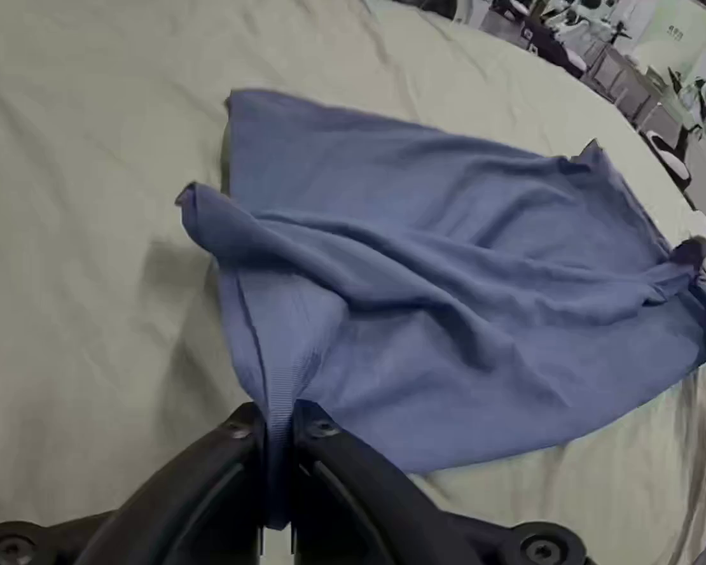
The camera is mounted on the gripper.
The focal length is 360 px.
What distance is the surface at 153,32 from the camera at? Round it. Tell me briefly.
From where the picture was taken, the surface at 153,32 is about 0.30 m away.
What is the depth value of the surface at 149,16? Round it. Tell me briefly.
Relative to the camera, the surface at 149,16 sits at a depth of 0.31 m.
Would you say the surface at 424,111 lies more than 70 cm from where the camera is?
No
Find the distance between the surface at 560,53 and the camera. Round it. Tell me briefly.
The range from the camera to the surface at 560,53 is 3.19 m.
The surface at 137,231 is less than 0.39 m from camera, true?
Yes
